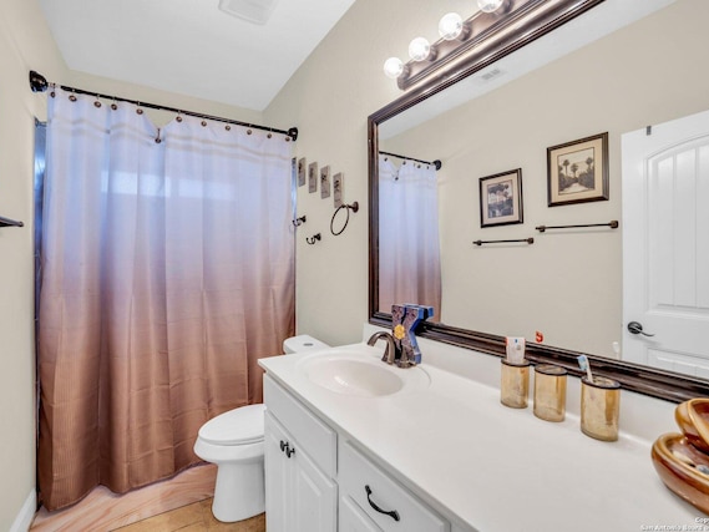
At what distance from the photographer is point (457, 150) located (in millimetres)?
1136

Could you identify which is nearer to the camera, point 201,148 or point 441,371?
point 441,371

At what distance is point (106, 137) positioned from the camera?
1692 millimetres

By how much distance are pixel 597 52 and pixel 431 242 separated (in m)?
0.69

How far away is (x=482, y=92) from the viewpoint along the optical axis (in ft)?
3.47

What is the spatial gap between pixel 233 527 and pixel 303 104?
234cm

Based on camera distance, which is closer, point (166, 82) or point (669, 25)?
point (669, 25)

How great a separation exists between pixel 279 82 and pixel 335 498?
7.95 ft

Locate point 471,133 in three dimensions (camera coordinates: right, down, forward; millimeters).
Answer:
(388, -440, 1094)

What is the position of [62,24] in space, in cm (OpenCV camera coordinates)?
(-151, -125, 166)

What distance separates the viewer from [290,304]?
221cm

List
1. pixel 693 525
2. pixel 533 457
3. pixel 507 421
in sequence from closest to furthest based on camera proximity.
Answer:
pixel 693 525
pixel 533 457
pixel 507 421

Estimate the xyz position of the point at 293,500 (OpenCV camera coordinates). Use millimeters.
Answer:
(-193, 735, 1021)

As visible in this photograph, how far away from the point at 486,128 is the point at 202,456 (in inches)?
68.6

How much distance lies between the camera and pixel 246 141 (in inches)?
80.9

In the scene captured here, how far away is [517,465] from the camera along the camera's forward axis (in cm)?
60

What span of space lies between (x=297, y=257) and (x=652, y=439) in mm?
1873

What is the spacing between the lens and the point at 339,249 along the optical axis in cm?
177

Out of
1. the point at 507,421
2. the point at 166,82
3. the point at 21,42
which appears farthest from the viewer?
the point at 166,82

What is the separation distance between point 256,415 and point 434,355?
3.36 ft

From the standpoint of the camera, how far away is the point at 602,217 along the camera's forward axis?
2.59 ft

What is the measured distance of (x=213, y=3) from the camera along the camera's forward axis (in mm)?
1564

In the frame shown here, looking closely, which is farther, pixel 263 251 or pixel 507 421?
pixel 263 251
